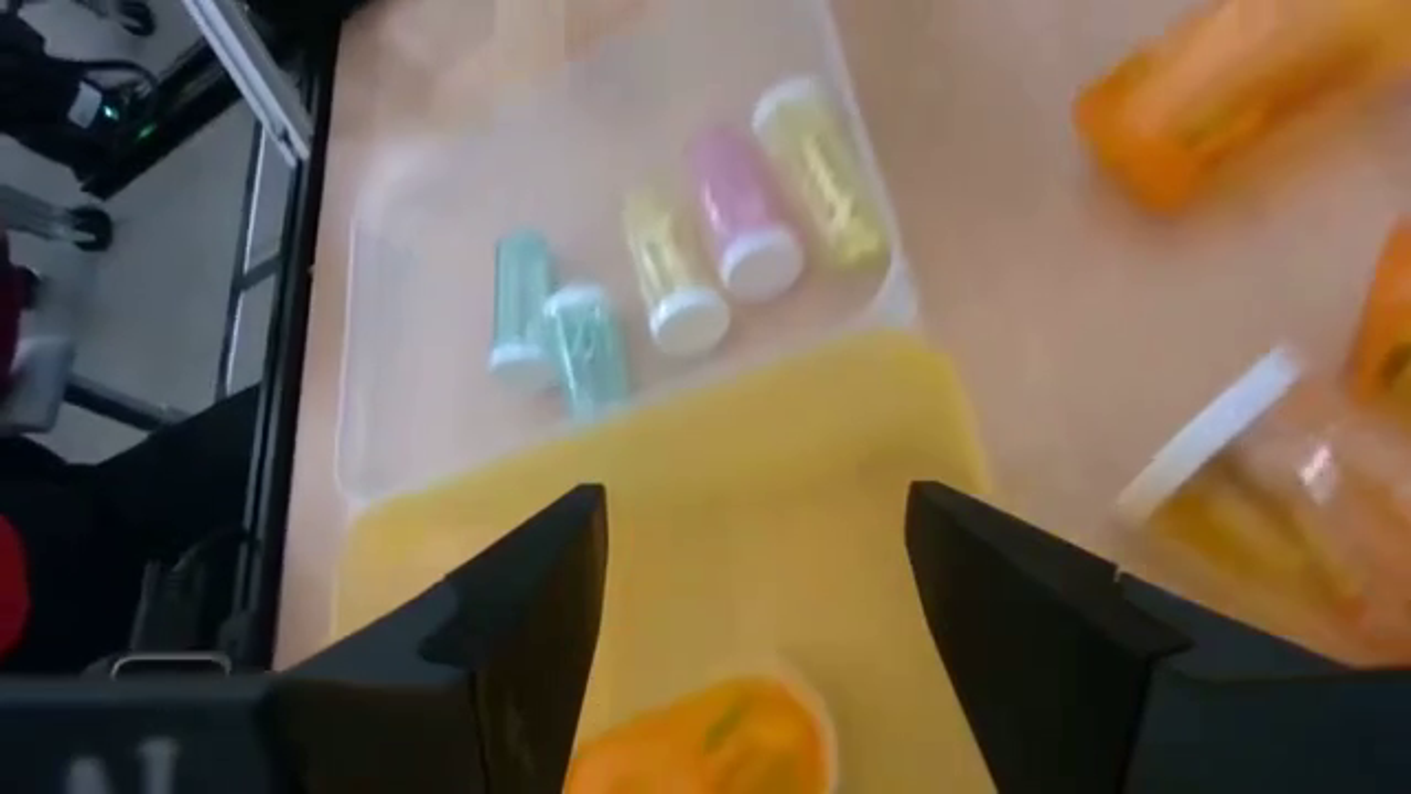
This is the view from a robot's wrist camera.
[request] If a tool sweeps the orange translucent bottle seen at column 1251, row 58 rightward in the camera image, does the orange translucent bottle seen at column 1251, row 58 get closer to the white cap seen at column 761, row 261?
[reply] No
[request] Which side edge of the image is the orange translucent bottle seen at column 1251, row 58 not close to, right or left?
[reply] Left
